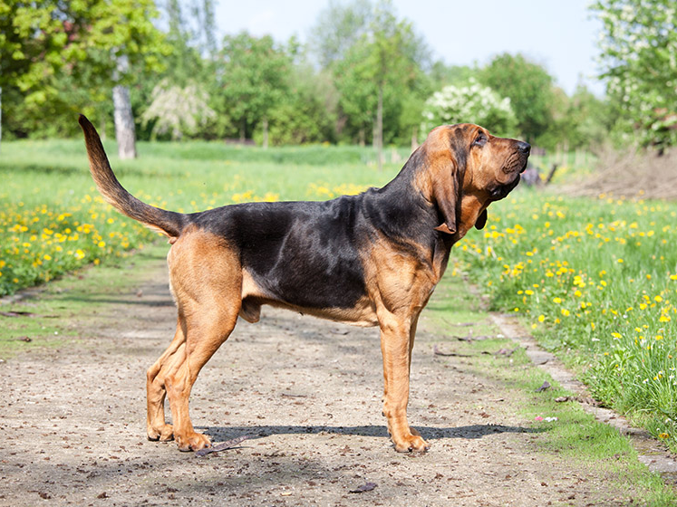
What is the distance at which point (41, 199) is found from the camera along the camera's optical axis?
14.2 m

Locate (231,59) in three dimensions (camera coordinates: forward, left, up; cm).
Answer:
(6944, 1016, 1848)

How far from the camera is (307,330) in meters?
7.69

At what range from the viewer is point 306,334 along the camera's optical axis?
24.6ft

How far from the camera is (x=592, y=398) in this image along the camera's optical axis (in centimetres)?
527

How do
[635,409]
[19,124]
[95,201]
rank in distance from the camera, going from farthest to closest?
[19,124], [95,201], [635,409]

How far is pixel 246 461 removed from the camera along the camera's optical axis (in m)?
4.02

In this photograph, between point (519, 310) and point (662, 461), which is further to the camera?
point (519, 310)

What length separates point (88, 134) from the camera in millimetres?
4380

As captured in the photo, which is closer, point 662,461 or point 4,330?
point 662,461

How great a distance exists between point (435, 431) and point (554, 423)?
0.80 m

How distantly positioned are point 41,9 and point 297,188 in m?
8.75

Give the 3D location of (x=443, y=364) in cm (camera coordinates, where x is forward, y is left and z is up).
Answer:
(636, -92, -97)

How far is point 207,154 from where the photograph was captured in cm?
4801

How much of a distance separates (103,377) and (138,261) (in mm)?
6514

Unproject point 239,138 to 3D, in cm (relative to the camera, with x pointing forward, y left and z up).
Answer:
(7194, 973, 1129)

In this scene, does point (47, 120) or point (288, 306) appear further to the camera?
point (47, 120)

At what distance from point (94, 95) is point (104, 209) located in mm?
10607

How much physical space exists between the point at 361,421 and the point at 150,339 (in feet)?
9.74

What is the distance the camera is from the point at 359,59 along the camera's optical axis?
68.7m

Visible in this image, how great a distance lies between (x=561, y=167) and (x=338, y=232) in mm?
37021

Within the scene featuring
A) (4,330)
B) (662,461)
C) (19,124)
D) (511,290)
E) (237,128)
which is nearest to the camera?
(662,461)

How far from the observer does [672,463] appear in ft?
13.0
